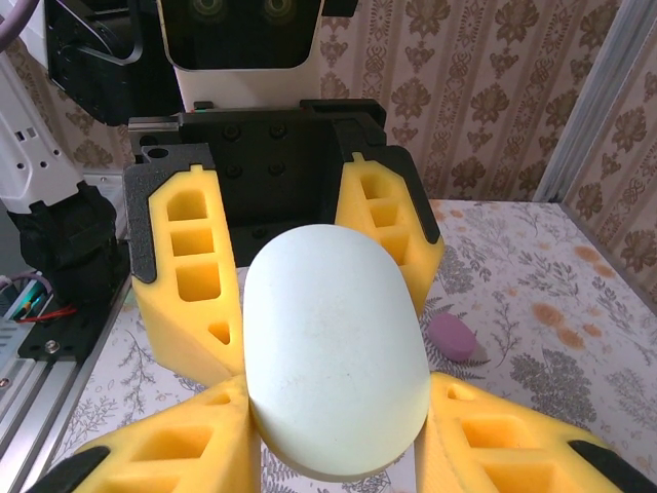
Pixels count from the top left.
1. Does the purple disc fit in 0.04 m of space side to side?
No
